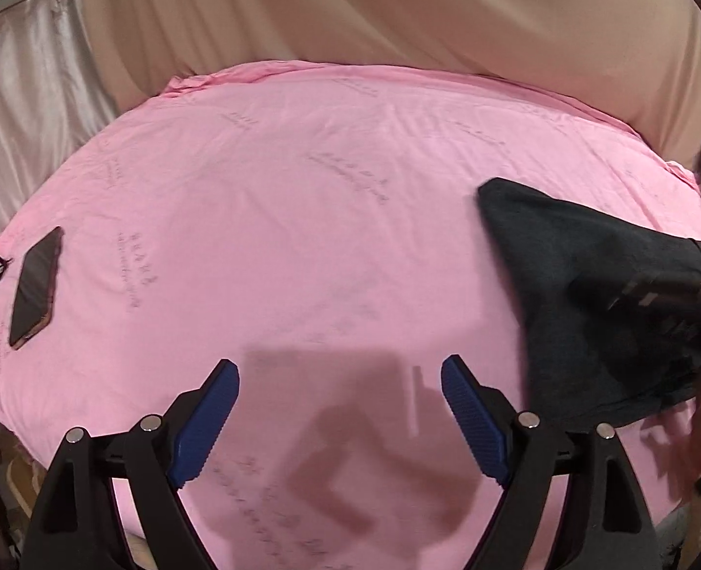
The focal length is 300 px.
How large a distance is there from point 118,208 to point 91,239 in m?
0.05

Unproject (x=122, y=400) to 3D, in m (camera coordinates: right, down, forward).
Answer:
(-0.153, 0.079, 0.151)

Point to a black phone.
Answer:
(35, 287)

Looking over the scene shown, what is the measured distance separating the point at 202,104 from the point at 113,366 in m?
0.53

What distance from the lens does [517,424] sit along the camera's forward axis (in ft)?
0.23

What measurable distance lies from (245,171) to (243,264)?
13.6cm

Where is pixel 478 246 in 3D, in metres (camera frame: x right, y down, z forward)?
(0.104, -0.031, 0.228)

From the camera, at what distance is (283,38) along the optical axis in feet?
1.46

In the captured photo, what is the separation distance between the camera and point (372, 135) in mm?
340

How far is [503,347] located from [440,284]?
0.06 meters

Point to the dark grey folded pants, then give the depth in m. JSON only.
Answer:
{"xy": [547, 261], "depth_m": 0.196}

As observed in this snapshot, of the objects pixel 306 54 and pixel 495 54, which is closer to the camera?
pixel 495 54

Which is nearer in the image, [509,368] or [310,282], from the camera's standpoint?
[509,368]

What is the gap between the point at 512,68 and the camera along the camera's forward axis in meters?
0.41

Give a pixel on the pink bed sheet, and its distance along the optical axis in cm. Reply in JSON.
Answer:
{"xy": [292, 233], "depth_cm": 23.8}

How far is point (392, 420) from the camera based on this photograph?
15.2cm

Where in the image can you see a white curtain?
(13,106)

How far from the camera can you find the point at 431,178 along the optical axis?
0.28 m

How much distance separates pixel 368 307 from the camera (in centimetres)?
19.6

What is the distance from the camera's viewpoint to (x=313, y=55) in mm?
482

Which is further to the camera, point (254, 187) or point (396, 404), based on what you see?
point (254, 187)
